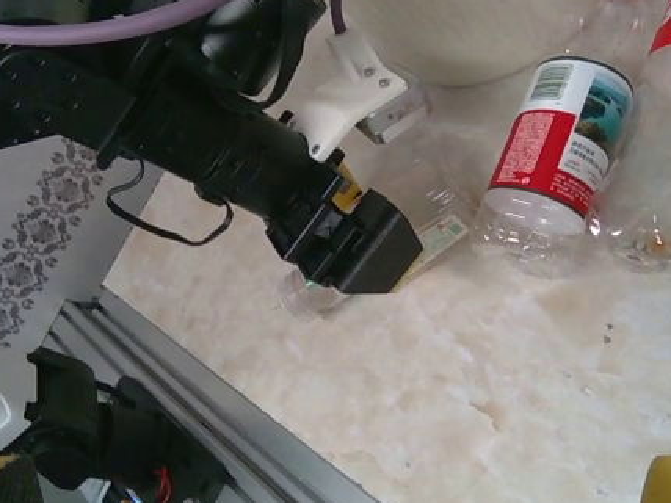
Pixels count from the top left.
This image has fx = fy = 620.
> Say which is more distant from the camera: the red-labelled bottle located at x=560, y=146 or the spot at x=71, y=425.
spot at x=71, y=425
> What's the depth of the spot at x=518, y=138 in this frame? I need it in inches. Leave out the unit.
14.6
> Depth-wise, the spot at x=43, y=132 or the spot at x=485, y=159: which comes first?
spot at x=43, y=132
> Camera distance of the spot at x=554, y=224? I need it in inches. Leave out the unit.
14.0
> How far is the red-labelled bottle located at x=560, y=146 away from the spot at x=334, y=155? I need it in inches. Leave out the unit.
5.2
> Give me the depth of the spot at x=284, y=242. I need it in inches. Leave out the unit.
14.2
